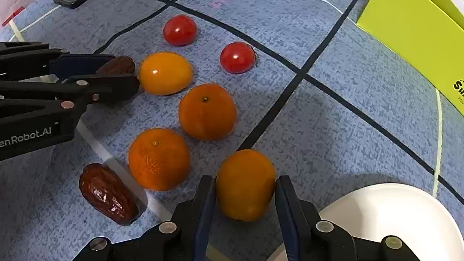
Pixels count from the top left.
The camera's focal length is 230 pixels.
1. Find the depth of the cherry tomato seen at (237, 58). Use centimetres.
approx. 17.5 cm
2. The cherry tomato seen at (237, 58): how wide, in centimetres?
approx. 2.7 cm
